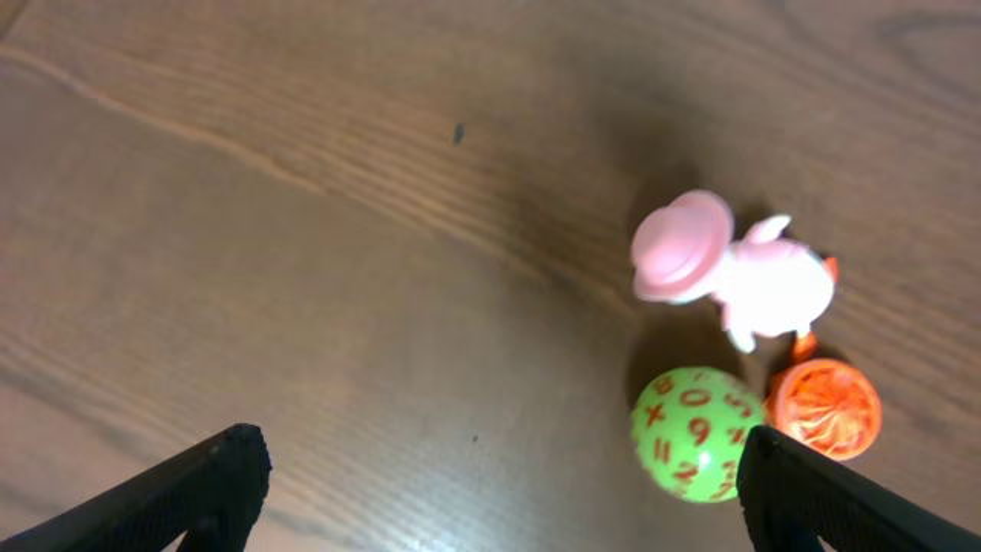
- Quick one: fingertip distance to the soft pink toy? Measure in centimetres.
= 22.6
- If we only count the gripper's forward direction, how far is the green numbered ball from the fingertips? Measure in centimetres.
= 10.8
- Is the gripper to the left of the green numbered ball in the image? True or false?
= true
